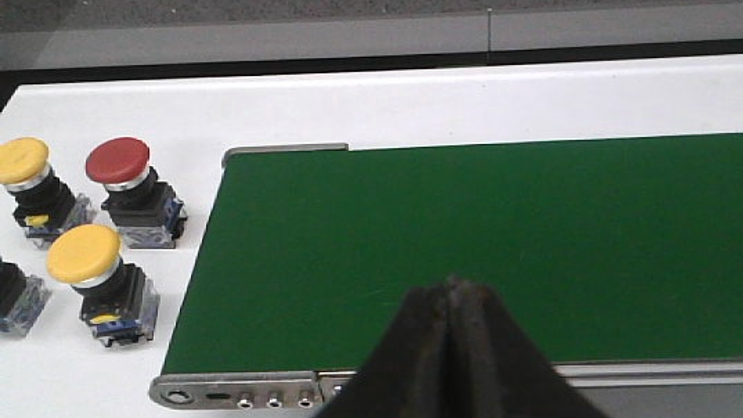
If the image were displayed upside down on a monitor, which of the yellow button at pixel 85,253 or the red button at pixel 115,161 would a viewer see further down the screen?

The red button

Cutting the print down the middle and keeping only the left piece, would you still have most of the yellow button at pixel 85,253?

Yes

